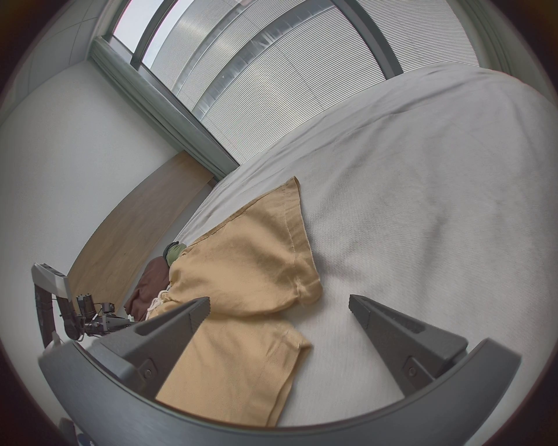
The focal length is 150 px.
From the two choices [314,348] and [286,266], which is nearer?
[314,348]

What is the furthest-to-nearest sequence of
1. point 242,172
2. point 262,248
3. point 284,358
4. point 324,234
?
point 242,172 → point 262,248 → point 324,234 → point 284,358

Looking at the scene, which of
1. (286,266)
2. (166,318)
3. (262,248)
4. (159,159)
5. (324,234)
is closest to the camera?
(166,318)

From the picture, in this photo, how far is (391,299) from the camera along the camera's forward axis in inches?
3.09

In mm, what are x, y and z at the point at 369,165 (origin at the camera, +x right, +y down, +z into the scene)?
(126, -81, 181)

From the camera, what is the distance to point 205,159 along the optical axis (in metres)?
1.213

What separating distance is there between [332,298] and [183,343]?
0.104m

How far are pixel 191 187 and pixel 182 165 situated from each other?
0.733ft

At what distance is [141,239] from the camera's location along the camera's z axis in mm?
781

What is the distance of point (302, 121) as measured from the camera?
94.2 centimetres

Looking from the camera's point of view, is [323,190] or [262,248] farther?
[323,190]

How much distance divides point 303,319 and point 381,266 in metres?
0.075

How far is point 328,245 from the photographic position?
144mm

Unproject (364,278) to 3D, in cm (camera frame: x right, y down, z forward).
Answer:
(6.6, 4.2, 10.1)

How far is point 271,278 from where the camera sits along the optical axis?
146 mm

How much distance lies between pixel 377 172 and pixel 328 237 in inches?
4.26

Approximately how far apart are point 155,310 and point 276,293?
0.361 m

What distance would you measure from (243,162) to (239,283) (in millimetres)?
1316

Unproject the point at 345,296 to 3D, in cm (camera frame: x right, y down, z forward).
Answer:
(5.1, 5.6, 10.2)

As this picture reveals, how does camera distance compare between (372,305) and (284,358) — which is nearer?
(372,305)

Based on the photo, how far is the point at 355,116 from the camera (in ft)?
1.141

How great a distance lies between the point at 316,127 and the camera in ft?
1.697

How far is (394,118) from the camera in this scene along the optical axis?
21.3 cm
